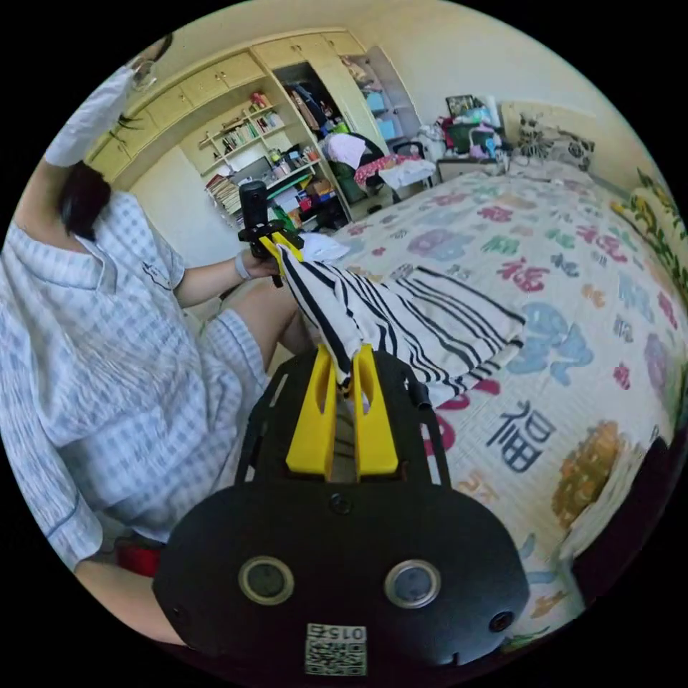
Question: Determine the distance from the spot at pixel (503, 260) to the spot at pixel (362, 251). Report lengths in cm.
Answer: 39.1 centimetres

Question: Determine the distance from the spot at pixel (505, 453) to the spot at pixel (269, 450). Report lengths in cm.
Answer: 24.4 centimetres

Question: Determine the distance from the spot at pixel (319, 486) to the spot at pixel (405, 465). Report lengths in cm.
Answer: 2.9 centimetres

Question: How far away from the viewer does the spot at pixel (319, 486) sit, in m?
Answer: 0.048 metres

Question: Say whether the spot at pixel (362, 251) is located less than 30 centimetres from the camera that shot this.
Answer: no

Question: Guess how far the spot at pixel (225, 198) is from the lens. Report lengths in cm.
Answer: 133.3 centimetres

